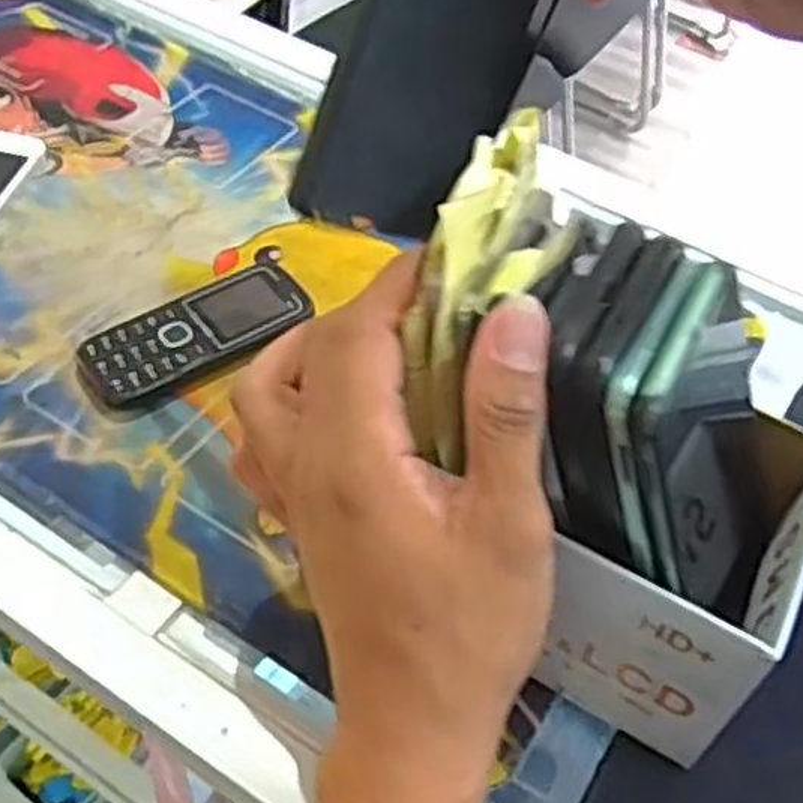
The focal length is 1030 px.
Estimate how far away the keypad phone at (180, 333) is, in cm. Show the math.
Edges: (84, 388), (303, 288)
Actual size across the line of sight ≈ 11.7 cm
Size in the image = √((303 - 84)² + (388 - 288)²) = 241 px
Depth = focal length × actual size / size in the image = 1030 × 11.7 / 241 = 50.0 cm
